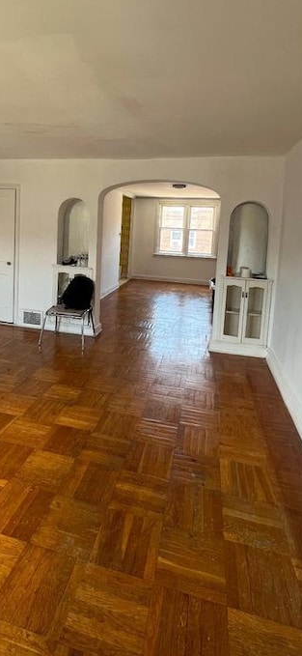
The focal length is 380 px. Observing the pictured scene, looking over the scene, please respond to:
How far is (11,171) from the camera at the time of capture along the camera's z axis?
4633 mm

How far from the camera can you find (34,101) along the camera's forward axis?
2.37 m

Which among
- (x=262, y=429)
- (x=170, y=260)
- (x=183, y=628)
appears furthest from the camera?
(x=170, y=260)

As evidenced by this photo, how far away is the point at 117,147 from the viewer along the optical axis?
3.69 m

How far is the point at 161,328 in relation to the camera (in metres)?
5.55

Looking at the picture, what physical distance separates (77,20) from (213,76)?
879mm

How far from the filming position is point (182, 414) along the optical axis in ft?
10.5

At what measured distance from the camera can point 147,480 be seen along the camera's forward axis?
7.91 feet

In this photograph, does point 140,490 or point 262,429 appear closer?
point 140,490

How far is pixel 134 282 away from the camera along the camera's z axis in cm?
869

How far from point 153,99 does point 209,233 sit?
21.5 ft

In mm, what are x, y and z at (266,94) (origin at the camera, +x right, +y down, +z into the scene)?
(723, -1474, 2205)

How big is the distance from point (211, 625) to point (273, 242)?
353cm

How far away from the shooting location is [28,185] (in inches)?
182

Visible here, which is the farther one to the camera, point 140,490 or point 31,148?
point 31,148

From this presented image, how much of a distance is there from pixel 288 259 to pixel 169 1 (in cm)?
286

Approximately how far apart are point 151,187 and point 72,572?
6.83 metres

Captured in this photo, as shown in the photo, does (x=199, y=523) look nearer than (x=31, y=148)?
Yes

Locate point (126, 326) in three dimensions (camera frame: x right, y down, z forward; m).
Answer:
(-0.37, -0.11, 5.50)

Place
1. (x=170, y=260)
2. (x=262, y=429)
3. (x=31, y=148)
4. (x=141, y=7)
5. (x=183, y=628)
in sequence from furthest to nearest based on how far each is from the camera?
(x=170, y=260), (x=31, y=148), (x=262, y=429), (x=183, y=628), (x=141, y=7)

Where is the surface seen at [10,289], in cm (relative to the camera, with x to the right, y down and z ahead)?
(-194, -58, 506)

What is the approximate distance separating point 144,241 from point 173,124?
6098 mm

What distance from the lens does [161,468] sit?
2535 mm
